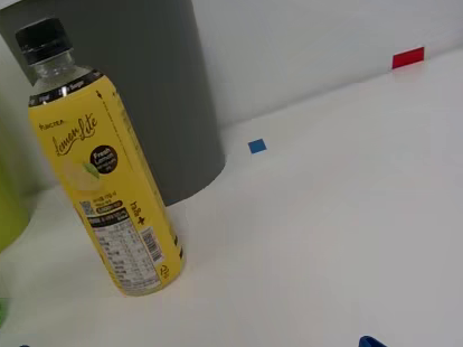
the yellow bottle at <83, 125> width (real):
60mm.
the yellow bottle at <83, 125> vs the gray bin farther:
The gray bin.
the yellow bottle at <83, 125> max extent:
204mm.
